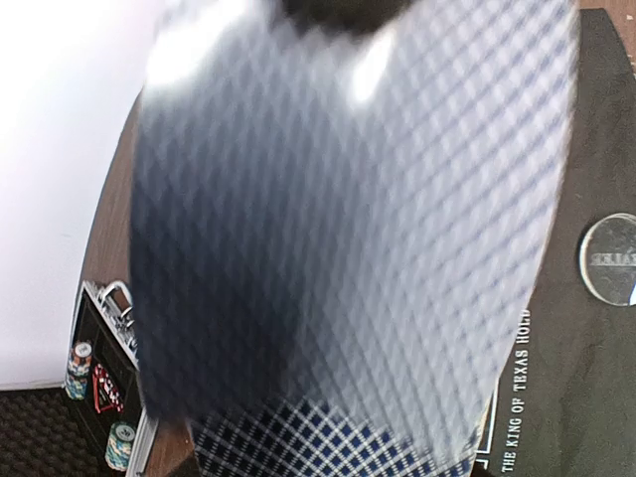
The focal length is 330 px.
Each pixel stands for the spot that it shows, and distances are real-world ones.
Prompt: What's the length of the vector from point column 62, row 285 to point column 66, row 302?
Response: 3.5 cm.

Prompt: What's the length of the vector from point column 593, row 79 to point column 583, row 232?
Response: 11.7 cm.

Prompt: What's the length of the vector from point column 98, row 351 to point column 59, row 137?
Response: 31.1 cm.

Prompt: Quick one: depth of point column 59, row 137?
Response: 35.2 cm.

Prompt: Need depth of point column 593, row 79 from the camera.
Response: 17.1 cm.

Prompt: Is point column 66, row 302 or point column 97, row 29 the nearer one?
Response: Point column 97, row 29.

